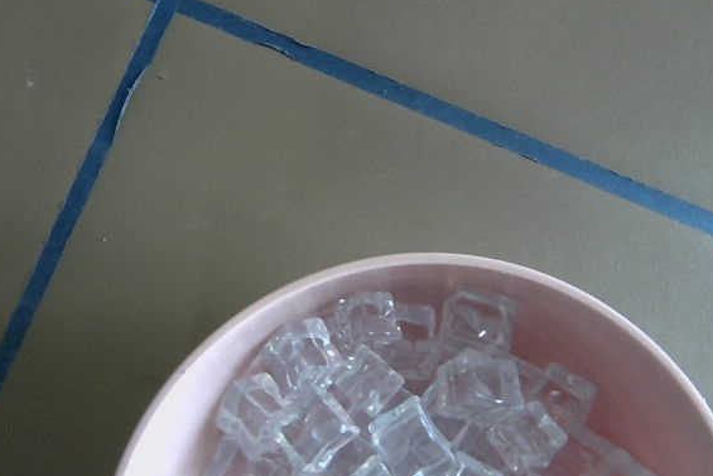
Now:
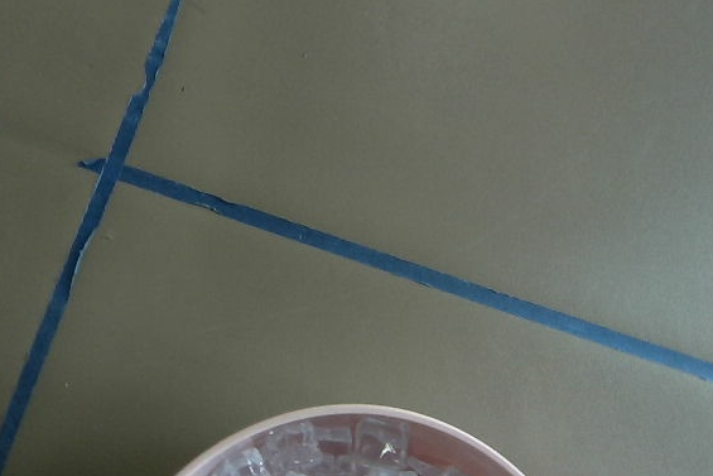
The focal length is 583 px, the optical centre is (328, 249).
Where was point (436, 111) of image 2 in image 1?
out of view
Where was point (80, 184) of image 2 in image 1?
[132, 14]
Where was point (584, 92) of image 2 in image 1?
out of view
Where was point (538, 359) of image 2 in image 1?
[661, 259]
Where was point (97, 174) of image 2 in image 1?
[153, 3]
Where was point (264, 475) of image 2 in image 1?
[329, 350]
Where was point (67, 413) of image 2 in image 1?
[103, 273]
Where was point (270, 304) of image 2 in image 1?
[343, 169]
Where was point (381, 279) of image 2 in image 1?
[478, 149]
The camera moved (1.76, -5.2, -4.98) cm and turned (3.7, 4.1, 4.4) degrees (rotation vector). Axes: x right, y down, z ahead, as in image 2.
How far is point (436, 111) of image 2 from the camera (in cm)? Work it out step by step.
Match in image 1: out of view, so can't triangulate
Estimated depth ≈ 35.1 cm
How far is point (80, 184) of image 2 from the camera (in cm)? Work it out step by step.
Match in image 1: (132, 14)
Lens distortion: small
With the camera's turn undone = (132, 14) rotated by (-3.7, -4.1, -4.4) degrees = (73, 68)
Disparity in y = 68 − 184 = -116 px
Pixels from centre = 68 − 249 = -181 px
Depth = (focal length × move down − pixels from centre × move ahead) / disparity = (583 × (-5.2) − (-181) × (-4.98)) / (-116) = (-3031.6 − 901.38) / (-116) = -3932.98 / (-116) = 33.9 cm
